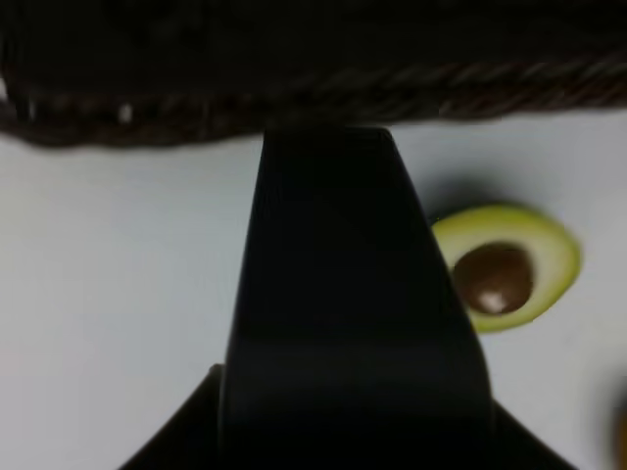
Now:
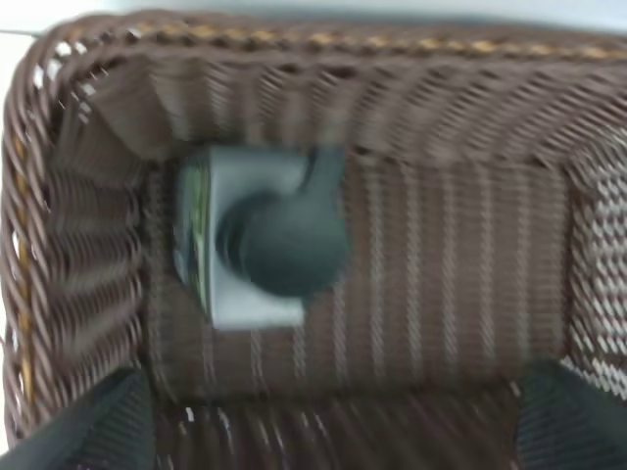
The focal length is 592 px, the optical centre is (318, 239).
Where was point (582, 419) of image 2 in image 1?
on the gripper
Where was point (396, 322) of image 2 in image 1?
out of view
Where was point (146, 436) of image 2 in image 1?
on the gripper
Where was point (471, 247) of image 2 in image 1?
out of view
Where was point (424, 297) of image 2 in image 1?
out of view
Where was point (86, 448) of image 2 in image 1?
on the gripper
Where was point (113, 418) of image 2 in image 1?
on the gripper
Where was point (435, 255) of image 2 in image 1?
out of view
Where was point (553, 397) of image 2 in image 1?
on the gripper
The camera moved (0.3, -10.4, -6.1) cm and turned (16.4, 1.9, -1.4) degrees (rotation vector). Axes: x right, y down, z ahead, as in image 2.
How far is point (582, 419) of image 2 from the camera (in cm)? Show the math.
Same point in image 1: it moves with the camera, so can't triangulate
Estimated depth: about 9.7 cm
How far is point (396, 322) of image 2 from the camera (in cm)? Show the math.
Same point in image 1: out of view, so can't triangulate
Estimated depth: about 33.0 cm
